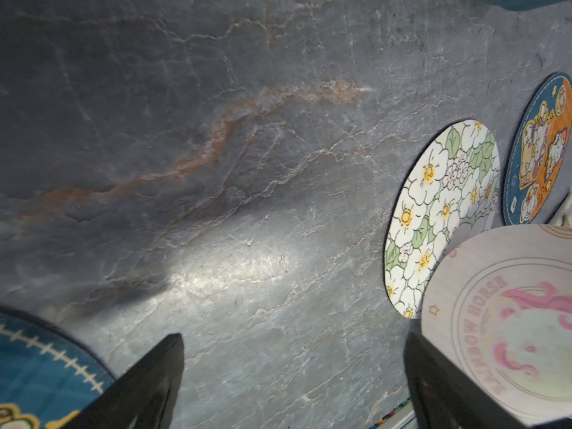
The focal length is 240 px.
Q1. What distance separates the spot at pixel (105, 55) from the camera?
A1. about 85 mm

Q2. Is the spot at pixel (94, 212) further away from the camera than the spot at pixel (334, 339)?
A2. no

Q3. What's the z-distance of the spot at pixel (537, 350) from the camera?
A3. about 178 mm

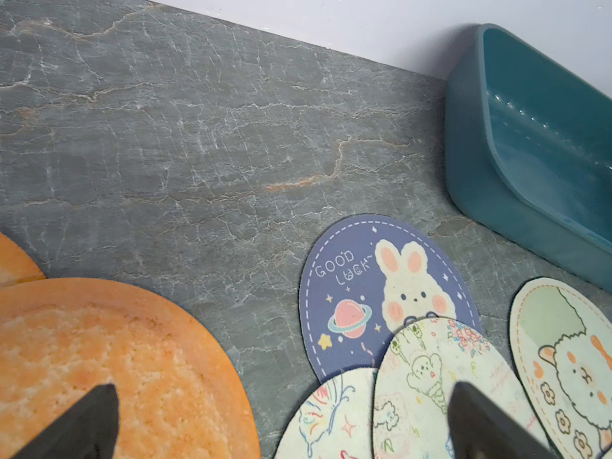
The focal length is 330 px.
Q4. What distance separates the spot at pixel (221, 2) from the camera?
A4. about 331 mm

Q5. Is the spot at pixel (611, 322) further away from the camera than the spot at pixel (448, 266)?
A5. yes

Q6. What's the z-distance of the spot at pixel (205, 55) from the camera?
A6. about 315 mm

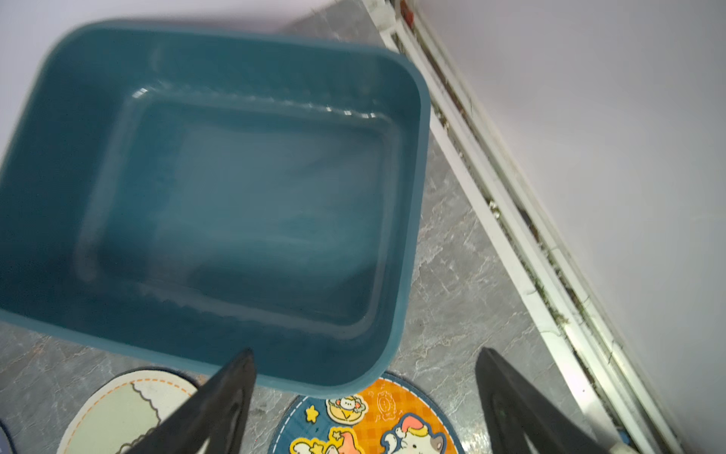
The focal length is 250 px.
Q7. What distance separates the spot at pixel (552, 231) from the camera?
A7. about 240 mm

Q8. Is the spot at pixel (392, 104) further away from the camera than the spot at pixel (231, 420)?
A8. yes

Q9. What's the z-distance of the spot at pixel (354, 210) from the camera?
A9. about 258 mm

